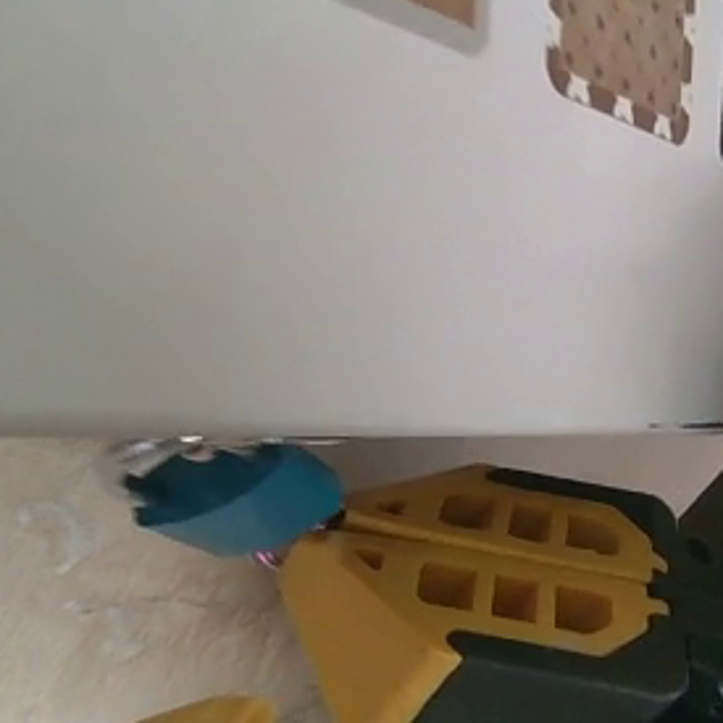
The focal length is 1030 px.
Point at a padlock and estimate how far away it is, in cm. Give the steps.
Location: (224, 498)
Opposite edges: (129, 498), (342, 503)
Size in the image = √((342 - 129)² + (503 - 498)²) = 213 px
Real size ≈ 3.3 cm
Distance = focal length × real size / size in the image = 1030 × 3.3 / 213 = 16.0 cm
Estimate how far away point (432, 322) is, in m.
0.12
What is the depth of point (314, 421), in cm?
11.0
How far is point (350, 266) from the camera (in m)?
0.11
